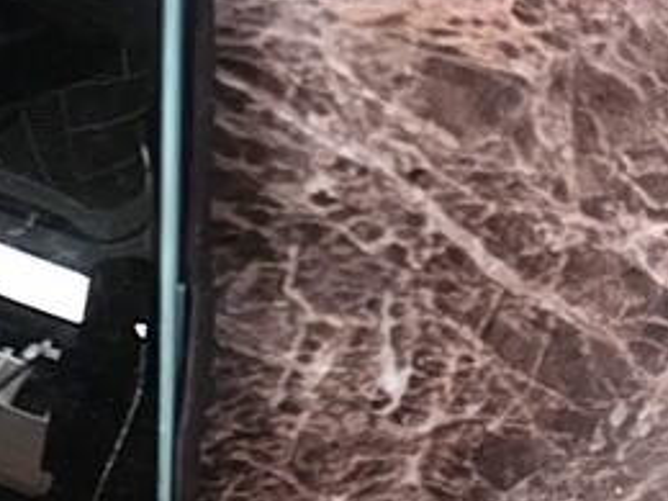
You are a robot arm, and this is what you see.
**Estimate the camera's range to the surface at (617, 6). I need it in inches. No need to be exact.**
4 in

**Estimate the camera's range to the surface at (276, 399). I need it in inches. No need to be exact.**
4 in

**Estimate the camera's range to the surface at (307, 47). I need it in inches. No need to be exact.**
4 in

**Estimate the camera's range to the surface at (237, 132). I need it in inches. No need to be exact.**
4 in

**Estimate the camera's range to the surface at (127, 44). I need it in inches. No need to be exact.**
3 in

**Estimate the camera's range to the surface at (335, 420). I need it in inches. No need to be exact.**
4 in

